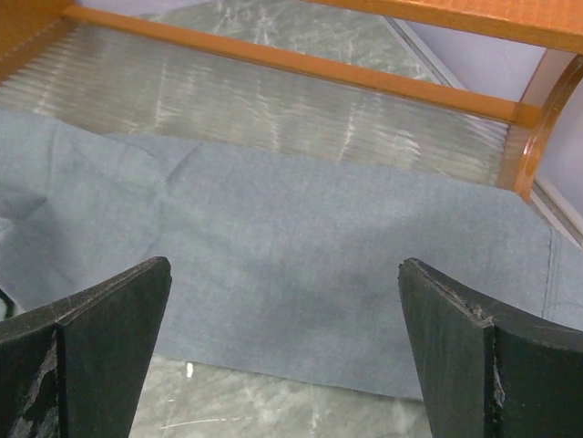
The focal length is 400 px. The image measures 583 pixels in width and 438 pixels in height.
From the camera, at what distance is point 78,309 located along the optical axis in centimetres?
9.4

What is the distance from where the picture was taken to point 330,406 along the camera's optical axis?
0.21m

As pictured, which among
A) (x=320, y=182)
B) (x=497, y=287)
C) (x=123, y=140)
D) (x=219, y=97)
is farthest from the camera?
(x=219, y=97)

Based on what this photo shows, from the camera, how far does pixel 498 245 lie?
21.8 cm

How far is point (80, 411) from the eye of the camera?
0.09 m

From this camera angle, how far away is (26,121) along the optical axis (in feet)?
1.01

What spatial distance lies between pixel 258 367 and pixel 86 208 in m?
0.17

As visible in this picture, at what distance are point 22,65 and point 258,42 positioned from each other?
0.802 feet

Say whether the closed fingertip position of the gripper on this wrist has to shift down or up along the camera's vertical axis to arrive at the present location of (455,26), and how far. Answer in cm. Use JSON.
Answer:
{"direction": "up", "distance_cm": 9.4}

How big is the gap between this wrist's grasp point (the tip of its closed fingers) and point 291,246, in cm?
10.0

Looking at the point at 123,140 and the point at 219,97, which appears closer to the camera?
the point at 123,140

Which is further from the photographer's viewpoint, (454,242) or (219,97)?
(219,97)

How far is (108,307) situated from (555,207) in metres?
0.33

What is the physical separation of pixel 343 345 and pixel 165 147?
0.605 feet

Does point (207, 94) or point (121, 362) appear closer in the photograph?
point (121, 362)

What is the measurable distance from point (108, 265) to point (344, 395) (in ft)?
0.57

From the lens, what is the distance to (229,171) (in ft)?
0.91

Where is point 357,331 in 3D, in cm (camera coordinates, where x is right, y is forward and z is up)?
(3.9, 23.1, -6.6)

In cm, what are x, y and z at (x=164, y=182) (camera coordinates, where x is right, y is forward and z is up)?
(-8.7, 27.1, 2.5)

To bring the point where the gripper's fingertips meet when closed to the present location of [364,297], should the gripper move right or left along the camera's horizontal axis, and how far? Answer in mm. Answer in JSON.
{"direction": "right", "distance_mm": 46}

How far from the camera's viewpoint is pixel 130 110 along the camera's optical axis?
36.3 centimetres

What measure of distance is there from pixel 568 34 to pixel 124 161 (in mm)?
263

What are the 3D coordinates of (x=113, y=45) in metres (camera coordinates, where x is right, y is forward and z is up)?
(-0.191, 0.425, 0.186)

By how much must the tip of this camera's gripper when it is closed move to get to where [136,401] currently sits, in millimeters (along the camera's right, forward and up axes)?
(-45, -28, -38)

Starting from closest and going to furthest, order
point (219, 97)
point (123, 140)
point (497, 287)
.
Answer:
point (497, 287) → point (123, 140) → point (219, 97)

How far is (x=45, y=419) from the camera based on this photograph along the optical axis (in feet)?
0.26

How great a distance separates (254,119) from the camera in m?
0.34
